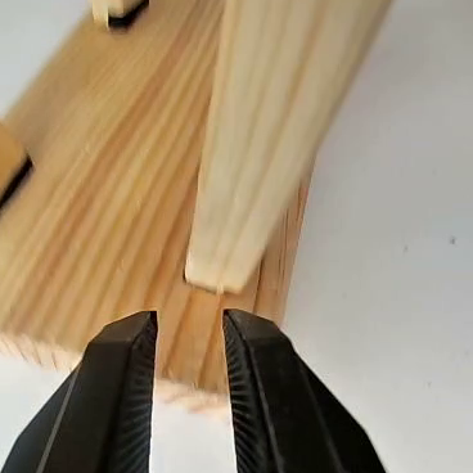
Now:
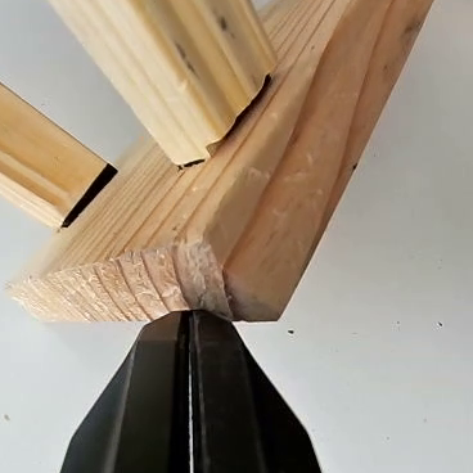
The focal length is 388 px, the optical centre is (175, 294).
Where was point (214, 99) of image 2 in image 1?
moved
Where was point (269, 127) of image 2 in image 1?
moved
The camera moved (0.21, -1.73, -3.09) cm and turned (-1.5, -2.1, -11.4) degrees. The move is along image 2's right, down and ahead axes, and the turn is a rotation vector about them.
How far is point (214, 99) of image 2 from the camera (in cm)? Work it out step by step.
Same point in image 1: it moved, so can't triangulate
Depth by eye ≈ 8.8 cm
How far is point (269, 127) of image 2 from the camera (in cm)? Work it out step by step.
Same point in image 1: it moved, so can't triangulate
Depth by eye ≈ 8.7 cm
